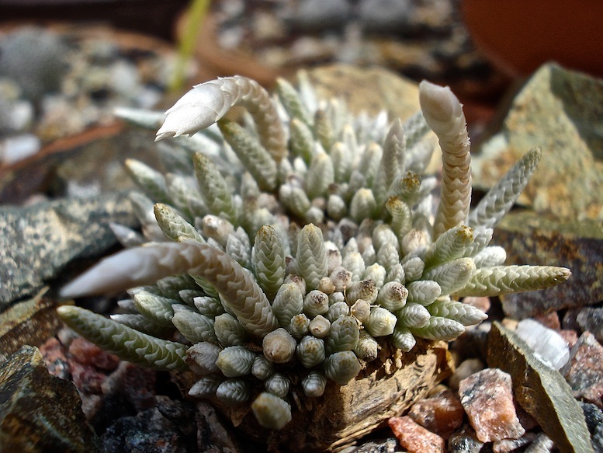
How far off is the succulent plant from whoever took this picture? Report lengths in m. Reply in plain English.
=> Somewhere near 0.103 m.
